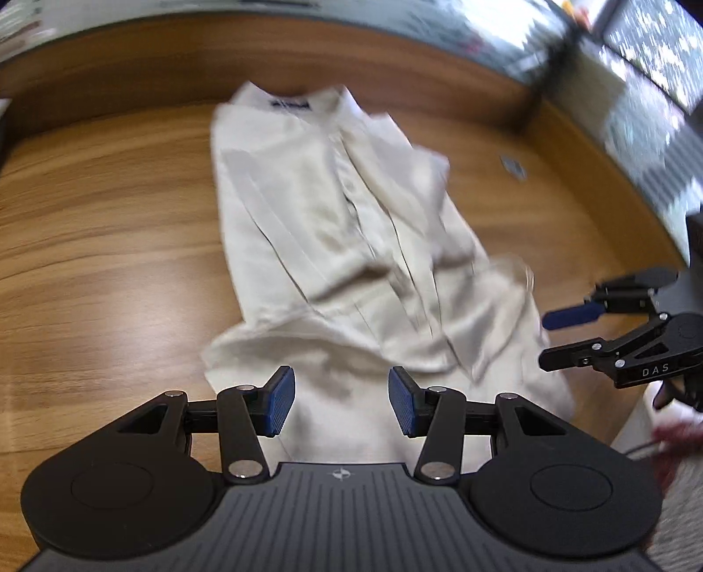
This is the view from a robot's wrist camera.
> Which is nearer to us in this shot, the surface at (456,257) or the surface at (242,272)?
the surface at (242,272)
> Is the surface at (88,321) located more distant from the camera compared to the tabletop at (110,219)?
no
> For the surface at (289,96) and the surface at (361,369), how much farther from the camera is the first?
roughly 17.0 centimeters
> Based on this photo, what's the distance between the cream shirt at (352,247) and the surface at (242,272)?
roughly 8.5 centimeters
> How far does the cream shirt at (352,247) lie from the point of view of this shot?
roughly 24.7 centimeters
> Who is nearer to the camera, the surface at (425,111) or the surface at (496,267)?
the surface at (496,267)
